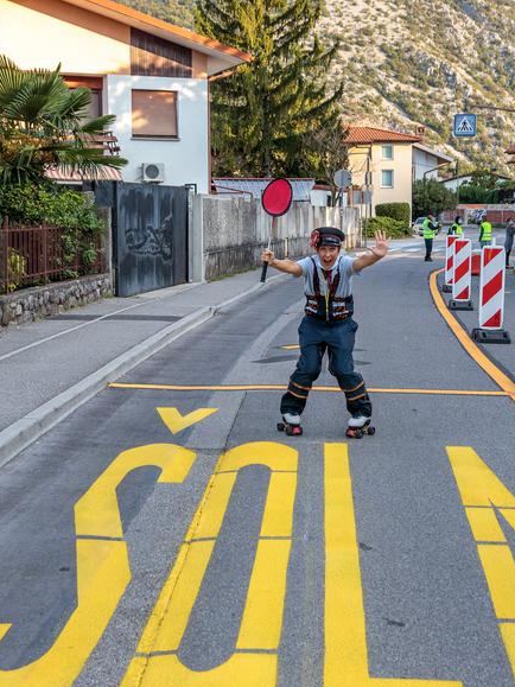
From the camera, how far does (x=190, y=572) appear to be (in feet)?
14.6

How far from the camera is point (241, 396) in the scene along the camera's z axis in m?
8.59

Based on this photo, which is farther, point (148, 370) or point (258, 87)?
point (258, 87)

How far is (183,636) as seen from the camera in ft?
12.4

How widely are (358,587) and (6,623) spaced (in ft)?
4.95

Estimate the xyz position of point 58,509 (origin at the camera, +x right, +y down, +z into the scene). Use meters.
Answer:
(-1.14, 0.95, 5.47)

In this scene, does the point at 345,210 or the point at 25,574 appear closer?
the point at 25,574

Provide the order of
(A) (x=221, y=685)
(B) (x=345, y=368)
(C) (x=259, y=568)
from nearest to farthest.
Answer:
(A) (x=221, y=685), (C) (x=259, y=568), (B) (x=345, y=368)

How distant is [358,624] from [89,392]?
5.38 meters

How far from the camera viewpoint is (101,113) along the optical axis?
1109 inches

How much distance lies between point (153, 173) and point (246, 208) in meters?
3.00

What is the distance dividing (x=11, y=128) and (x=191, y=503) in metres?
11.0

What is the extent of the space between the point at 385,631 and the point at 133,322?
10.6m

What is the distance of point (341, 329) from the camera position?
702 centimetres

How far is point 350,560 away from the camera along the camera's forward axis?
179 inches

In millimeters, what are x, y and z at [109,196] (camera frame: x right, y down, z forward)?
(-2778, -2772, 17612)

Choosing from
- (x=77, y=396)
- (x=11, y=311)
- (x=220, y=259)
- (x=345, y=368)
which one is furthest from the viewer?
(x=220, y=259)

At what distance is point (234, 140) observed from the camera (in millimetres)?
52307

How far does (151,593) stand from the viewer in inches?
167

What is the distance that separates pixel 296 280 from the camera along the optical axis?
85.2ft

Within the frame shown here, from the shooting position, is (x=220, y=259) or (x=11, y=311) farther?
(x=220, y=259)

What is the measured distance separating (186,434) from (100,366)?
9.87 ft

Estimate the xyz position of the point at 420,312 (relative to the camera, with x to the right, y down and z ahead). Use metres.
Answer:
(2.79, -0.53, 15.93)
